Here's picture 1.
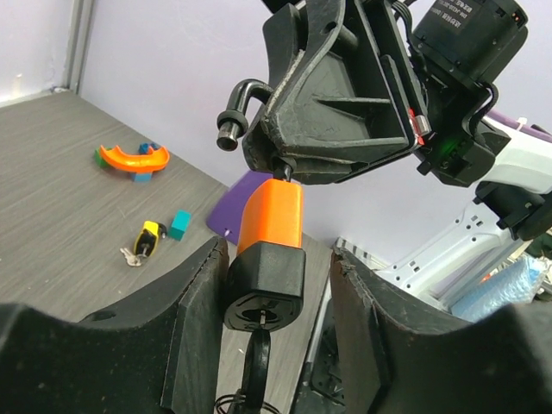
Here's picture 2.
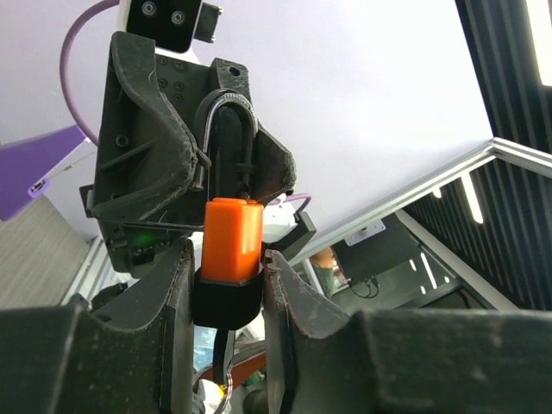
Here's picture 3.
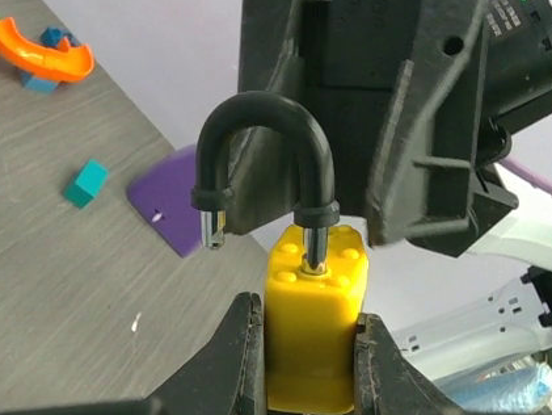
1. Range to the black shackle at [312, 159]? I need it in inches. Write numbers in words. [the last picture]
five inches
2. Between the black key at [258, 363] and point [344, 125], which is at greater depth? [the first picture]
point [344, 125]
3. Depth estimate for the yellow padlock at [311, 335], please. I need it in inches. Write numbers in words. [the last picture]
five inches
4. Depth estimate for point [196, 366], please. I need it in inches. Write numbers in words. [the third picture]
four inches
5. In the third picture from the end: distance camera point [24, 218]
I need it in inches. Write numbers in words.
twenty-two inches
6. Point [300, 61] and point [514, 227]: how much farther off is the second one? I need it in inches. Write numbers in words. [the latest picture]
six inches
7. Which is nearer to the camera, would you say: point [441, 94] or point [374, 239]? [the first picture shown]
point [441, 94]
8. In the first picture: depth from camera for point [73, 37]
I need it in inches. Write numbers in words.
thirty-two inches
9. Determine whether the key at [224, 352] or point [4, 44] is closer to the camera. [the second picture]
the key at [224, 352]
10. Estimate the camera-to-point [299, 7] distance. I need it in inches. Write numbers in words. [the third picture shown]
eight inches
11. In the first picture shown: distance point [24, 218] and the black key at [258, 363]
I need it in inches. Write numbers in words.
twenty-three inches
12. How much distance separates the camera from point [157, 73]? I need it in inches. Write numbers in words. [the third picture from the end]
thirty-three inches
